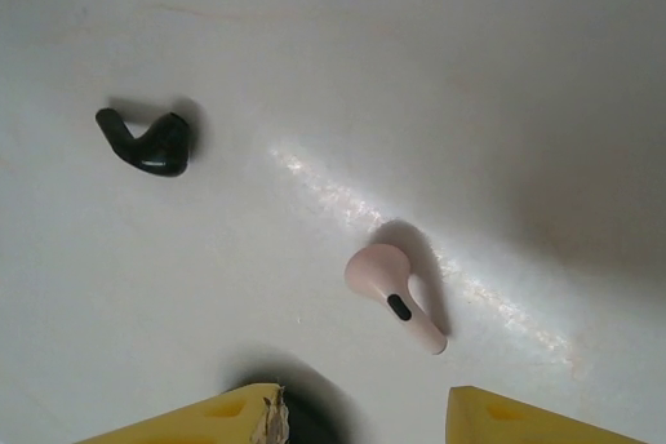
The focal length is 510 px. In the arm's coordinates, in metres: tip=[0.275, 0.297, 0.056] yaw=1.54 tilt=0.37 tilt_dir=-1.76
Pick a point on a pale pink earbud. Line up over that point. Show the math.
Pale pink earbud: pixel (378, 271)
Spot straight below the gripper: (413, 316)
Gap right in the picture ≈ -0.007 m
Gap up in the picture ≈ 0.012 m
Picture right, in the arm's axes = (cos(yaw), sin(yaw)) = (cos(1.54), sin(1.54)) = (0.031, 1.000)
Picture up, in the arm's axes = (-sin(yaw), cos(yaw)) = (-1.000, 0.031)
Move = gap right * picture right + gap up * picture up = -0.007 * (0.031, 1.000) + 0.012 * (-1.000, 0.031) = (-0.012, -0.007) m
Target = tip + move = (0.275, 0.297) + (-0.012, -0.007) = (0.263, 0.290) m
Length of the move = sqrt((-0.012)^2 + (-0.007)^2) = 0.014 m
Lined up already (within 0.02 m)? 0.014 < 0.02, so yes
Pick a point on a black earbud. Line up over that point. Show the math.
Black earbud: pixel (158, 152)
Spot straight below the gripper: (413, 316)
Gap right in the picture ≈ -0.068 m
Gap up in the picture ≈ 0.035 m
Picture right, in the arm's axes = (cos(yaw), sin(yaw)) = (cos(1.54), sin(1.54)) = (0.031, 1.000)
Picture up, in the arm's axes = (-sin(yaw), cos(yaw)) = (-1.000, 0.031)
Move = gap right * picture right + gap up * picture up = -0.068 * (0.031, 1.000) + 0.035 * (-1.000, 0.031) = (-0.037, -0.067) m
Target = tip + move = (0.275, 0.297) + (-0.037, -0.067) = (0.238, 0.230) m
Length of the move = sqrt((-0.037)^2 + (-0.067)^2) = 0.077 m
Lined up already (within 0.02 m)? 0.077 >= 0.02, so no
